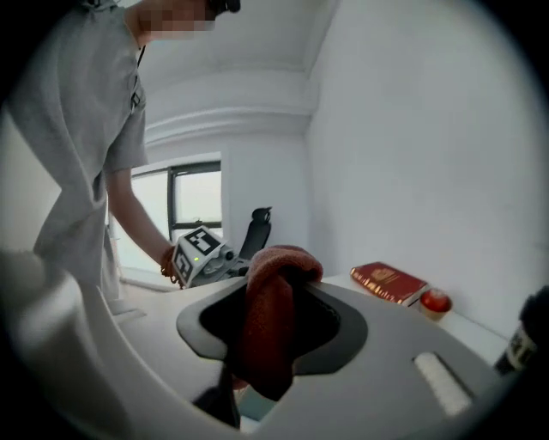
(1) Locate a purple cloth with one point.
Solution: This image doesn't seem to have a purple cloth in it.
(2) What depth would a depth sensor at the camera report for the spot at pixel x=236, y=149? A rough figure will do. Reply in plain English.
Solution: It's roughly 58 inches from the lens.
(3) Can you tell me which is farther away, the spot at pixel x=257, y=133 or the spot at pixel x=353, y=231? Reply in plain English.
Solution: Looks like the spot at pixel x=257, y=133.
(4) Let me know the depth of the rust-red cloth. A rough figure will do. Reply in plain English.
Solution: I'd say 3 inches.
